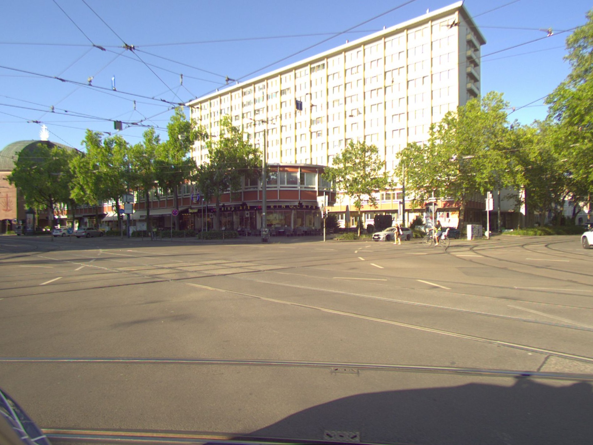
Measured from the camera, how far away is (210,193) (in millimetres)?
47722

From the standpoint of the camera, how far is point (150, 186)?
58923mm

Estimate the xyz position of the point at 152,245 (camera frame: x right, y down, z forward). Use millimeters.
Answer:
(-4579, 719, 11836)

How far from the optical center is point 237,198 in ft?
154

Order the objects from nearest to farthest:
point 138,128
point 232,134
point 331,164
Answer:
point 331,164
point 232,134
point 138,128

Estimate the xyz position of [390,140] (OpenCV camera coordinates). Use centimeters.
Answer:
(1774, -1506, 6992)

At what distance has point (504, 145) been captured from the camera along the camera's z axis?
148 feet

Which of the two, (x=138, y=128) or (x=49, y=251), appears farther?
(x=138, y=128)

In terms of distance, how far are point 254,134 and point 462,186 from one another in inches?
1147

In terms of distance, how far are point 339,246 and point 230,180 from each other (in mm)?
34158

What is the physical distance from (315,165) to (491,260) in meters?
35.0

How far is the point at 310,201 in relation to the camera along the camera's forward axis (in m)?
50.8

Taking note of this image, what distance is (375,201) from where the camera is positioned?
71965 millimetres

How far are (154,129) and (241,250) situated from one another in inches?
1846

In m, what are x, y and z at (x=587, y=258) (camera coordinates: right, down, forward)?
(7.10, 0.85, 8.93)

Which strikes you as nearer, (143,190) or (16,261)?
(16,261)

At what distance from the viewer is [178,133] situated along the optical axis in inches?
1801

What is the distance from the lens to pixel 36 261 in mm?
7859

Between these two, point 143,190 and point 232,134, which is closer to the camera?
point 232,134

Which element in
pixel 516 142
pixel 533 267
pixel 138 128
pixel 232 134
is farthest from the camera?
pixel 138 128

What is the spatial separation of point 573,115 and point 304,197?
86.8ft

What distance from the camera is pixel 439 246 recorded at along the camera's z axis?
12104mm

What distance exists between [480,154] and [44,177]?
7480 centimetres
